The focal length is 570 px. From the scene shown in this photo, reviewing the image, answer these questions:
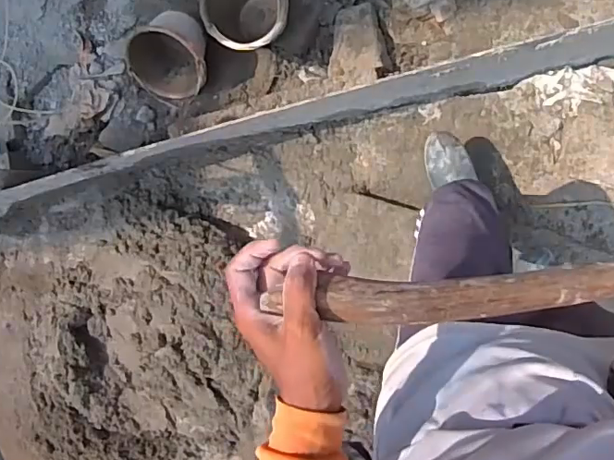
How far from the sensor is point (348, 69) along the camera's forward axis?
4.988 ft

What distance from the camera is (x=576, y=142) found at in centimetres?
133.6

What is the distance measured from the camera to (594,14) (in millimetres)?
1442

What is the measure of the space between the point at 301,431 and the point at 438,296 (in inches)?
5.97

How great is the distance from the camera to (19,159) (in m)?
1.99

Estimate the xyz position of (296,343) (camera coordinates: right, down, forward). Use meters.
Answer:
(-0.010, 0.084, 0.416)

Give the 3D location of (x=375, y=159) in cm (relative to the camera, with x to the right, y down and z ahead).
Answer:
(18.4, -19.1, 152.5)

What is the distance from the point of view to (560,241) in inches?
54.37

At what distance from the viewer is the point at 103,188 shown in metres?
1.85

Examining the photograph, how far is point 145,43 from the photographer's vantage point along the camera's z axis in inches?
60.82

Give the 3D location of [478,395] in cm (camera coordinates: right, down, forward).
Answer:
(15.5, 16.4, 51.5)

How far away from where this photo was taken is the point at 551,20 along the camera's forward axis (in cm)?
147.7

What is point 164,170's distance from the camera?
5.539 feet
